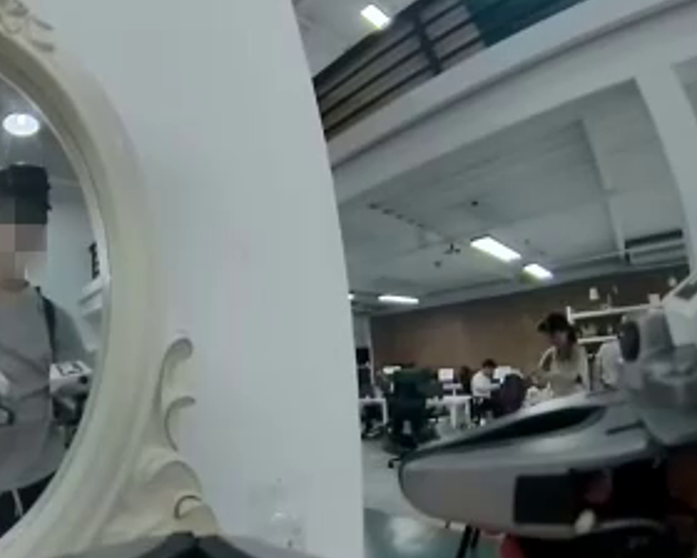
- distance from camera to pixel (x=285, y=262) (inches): 23.4
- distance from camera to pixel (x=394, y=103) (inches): 109.2
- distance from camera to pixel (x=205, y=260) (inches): 18.5
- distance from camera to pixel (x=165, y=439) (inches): 12.6
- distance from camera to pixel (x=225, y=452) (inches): 16.6
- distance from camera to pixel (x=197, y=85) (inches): 21.2
